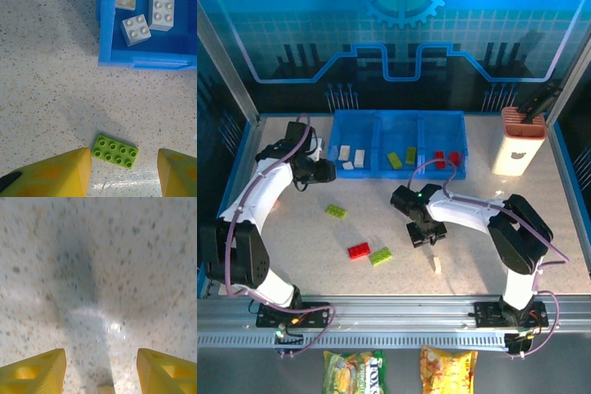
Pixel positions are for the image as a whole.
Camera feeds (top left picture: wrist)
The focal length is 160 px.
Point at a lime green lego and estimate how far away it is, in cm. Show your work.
Pixel: (115, 151)
Edges: (94, 143), (135, 159)
Size in the image = √((135 − 94)² + (159 − 143)²) = 44 px
True size ≈ 6.3 cm
Depth = focal length × true size ÷ size in the image = 160 × 6.3 ÷ 44 = 22.9 cm
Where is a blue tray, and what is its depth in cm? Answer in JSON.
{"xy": [155, 65], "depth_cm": 20.1}
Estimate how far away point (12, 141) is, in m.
0.212
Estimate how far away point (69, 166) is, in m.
0.068
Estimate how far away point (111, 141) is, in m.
0.226
